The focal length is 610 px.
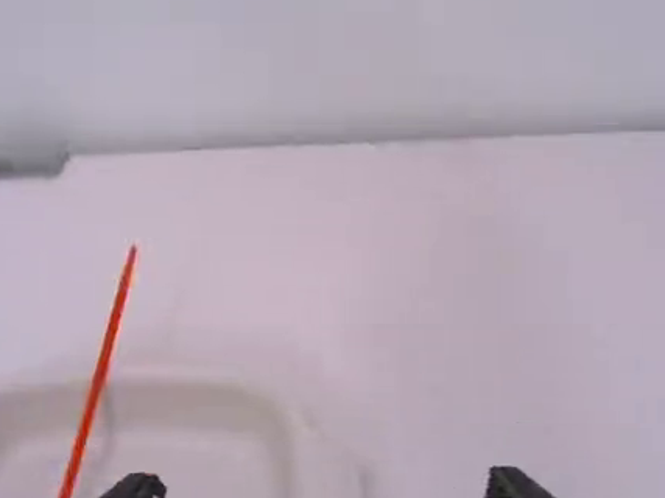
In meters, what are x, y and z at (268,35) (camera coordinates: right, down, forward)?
(-0.052, -0.172, 0.500)

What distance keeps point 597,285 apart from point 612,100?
22.1 centimetres

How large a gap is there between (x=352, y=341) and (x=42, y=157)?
352 mm

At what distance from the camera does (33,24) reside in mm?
486

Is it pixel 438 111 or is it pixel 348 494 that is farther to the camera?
pixel 438 111

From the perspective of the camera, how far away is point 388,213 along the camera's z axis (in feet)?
1.55

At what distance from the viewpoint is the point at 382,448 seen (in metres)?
0.33

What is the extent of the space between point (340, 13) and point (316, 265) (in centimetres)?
20.7

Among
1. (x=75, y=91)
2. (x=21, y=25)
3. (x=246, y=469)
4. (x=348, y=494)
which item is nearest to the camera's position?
(x=348, y=494)

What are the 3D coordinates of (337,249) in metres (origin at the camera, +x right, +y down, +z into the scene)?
(0.003, 0.001, 0.444)

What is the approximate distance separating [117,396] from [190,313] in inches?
3.46

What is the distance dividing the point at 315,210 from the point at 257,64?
0.456 ft

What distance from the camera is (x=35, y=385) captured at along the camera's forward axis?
12.36 inches

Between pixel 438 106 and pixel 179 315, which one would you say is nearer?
pixel 179 315

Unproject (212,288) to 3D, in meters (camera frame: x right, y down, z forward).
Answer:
(-0.082, 0.027, 0.416)

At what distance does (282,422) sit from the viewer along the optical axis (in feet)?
0.98

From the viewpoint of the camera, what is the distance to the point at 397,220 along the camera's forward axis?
0.47m

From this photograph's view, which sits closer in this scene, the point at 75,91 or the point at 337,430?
the point at 337,430

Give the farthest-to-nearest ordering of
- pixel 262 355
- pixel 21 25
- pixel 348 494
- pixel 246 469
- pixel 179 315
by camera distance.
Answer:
pixel 21 25 > pixel 179 315 > pixel 262 355 > pixel 246 469 > pixel 348 494

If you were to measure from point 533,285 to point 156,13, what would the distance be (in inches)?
13.87

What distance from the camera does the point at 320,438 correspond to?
0.29m

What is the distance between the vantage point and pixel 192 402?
0.33 metres

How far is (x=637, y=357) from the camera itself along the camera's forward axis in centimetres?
36.9
